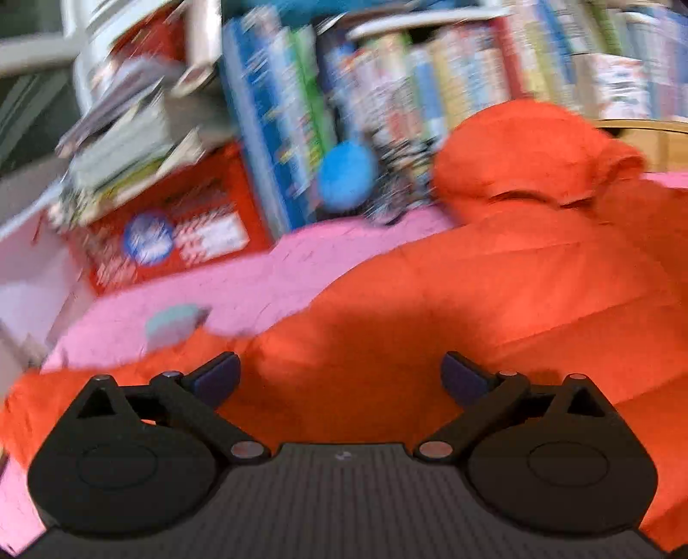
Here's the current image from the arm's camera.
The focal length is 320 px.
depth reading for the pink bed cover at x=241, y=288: 316 mm
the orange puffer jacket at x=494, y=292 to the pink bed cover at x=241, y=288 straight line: 246 mm
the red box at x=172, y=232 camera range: 386 mm
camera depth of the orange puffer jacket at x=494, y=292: 147 mm
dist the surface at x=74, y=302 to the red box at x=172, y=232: 239 mm
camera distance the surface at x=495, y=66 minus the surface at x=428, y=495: 256 mm
